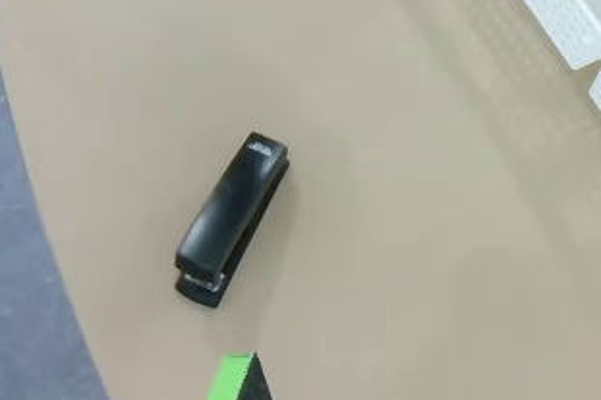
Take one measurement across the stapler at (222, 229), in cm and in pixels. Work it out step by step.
True size ≈ 11.8 cm
Opposite edges: (188, 296), (268, 139)
Size in pixels = √((268 − 188)² + (296 − 139)²) = 176 px
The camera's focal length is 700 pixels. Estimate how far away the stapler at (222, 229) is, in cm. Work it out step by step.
Depth = focal length × true size ÷ size in pixels = 700 × 11.8 ÷ 176 = 46.9 cm
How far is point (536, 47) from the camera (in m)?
0.588
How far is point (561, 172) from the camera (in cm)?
54.4
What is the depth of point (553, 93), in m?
0.572
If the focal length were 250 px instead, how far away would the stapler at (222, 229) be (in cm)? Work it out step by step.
Depth = focal length × true size ÷ size in pixels = 250 × 11.8 ÷ 176 = 16.8 cm
